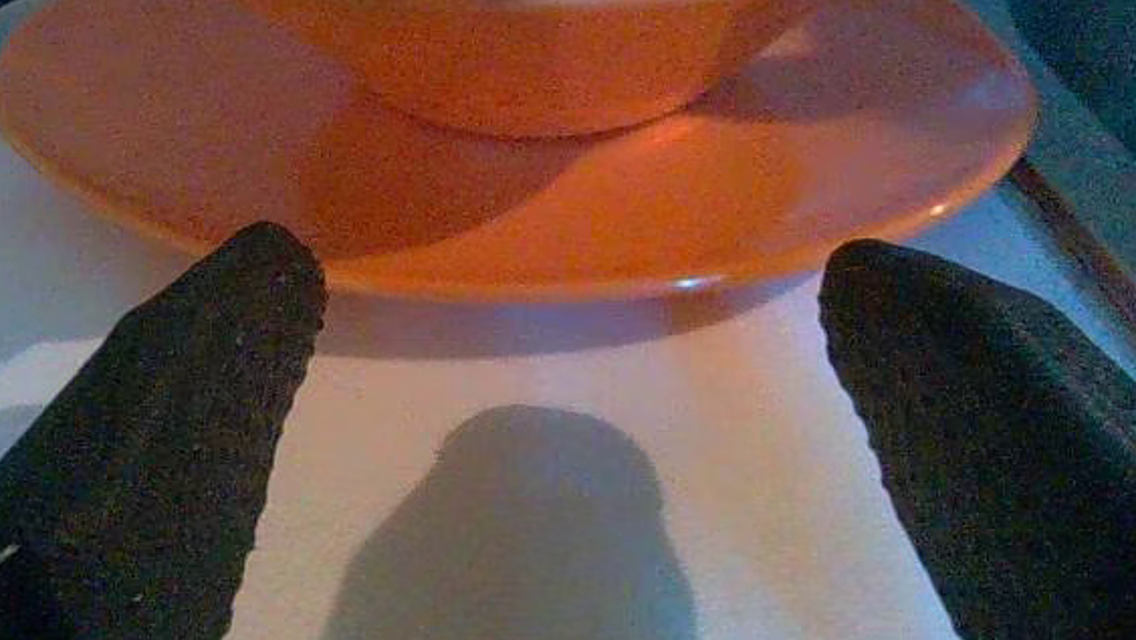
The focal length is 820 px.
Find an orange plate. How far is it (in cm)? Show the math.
Location: (513, 186)
Opposite edges: (9, 142), (1028, 134)
Size in the image = √((1028 - 9)² + (142 - 134)²) = 1019 px
True size ≈ 19.3 cm
Depth = focal length × true size / size in the image = 820 × 19.3 / 1019 = 15.5 cm
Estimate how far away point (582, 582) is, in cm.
10.7
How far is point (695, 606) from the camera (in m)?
0.104
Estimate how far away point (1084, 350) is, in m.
0.069
